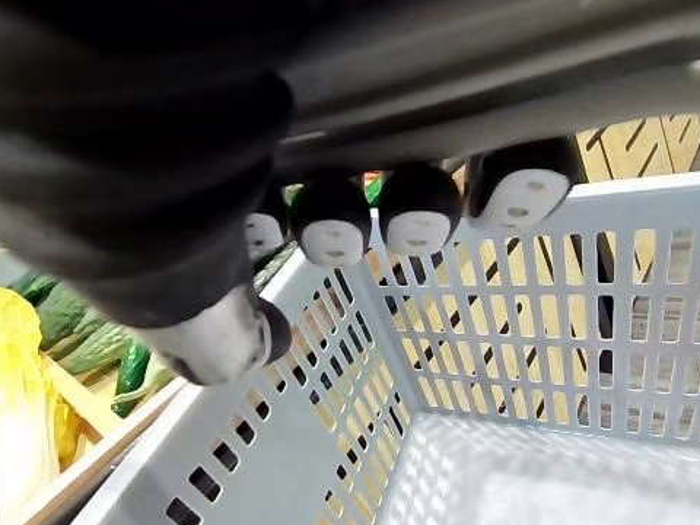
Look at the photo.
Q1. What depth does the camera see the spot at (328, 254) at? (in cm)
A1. 10.4

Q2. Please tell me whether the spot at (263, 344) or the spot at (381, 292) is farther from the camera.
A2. spot at (381, 292)

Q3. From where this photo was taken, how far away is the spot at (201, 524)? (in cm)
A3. 19.5

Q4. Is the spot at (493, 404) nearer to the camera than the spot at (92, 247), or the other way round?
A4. spot at (92, 247)

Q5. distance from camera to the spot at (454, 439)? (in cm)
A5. 35.1

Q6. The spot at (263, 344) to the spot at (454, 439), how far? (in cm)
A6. 29.3

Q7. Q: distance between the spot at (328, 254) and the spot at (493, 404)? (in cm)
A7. 28.0

